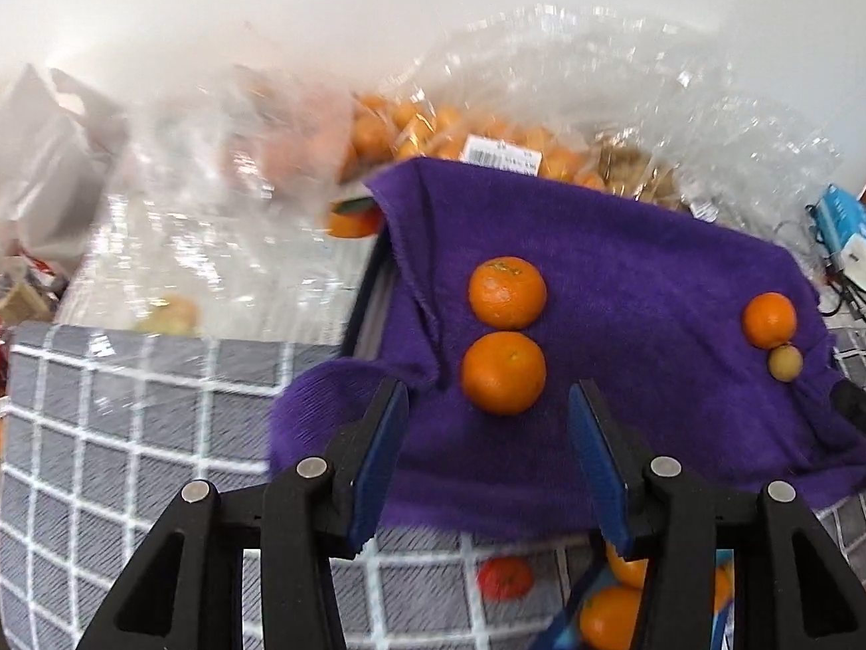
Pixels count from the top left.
Prompt: If the picture were mirrored horizontally, on which side of the big round orange at 769,316 would the large orange at 503,367 show up, left or right?
A: left
B: right
Response: B

Prompt: Pick false or true: the large orange at 503,367 is to the left of the big round orange at 769,316.
A: false
B: true
Response: B

